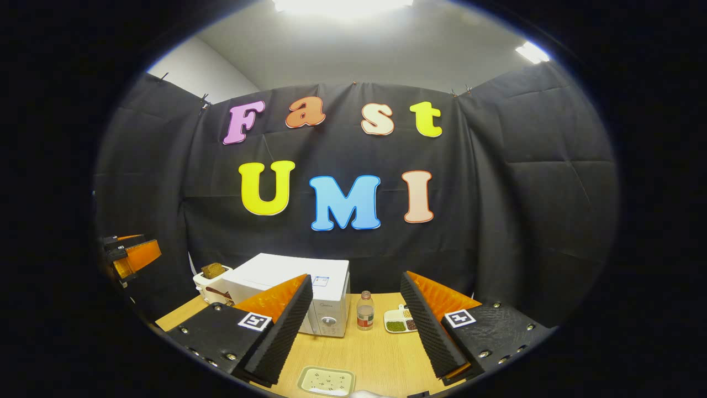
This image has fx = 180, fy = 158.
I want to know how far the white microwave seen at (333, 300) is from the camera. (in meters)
It's about 0.410 m away.
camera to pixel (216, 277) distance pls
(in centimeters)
It's 52.1 cm away.
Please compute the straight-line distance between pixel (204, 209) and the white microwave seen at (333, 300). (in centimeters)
Roughly 91.2 cm.
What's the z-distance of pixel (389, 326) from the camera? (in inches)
Close to 19.8 in.
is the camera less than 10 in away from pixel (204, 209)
No
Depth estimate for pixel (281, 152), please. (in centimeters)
I'd say 85.6 cm.
